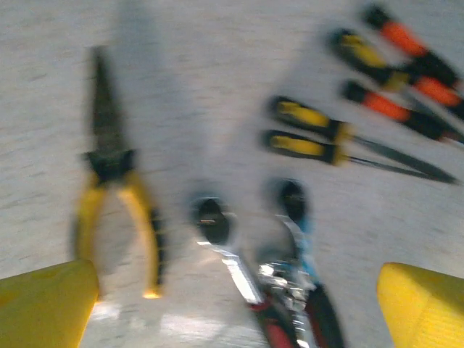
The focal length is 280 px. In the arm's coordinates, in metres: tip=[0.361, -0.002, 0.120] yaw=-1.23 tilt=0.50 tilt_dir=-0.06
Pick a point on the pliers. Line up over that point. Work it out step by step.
Pliers: pixel (110, 167)
Where the gripper would land: (206, 223)
Error right in the image: about -0.059 m
Error up in the image: about 0.036 m
Image right, in the arm's axes = (cos(yaw), sin(yaw)) = (cos(-1.23), sin(-1.23)) = (0.334, -0.942)
Image up, in the arm's axes = (-sin(yaw), cos(yaw)) = (0.942, 0.334)
Move = error right * image right + error up * image up = -0.059 * (0.334, -0.942) + 0.036 * (0.942, 0.334) = (0.014, 0.068) m
Goal = tip + move = (0.361, -0.002) + (0.014, 0.068) = (0.375, 0.066) m
Length of the move = sqrt(0.014^2 + 0.068^2) = 0.069 m
Lined up already (within 0.02 m)? 0.069 >= 0.02, so no
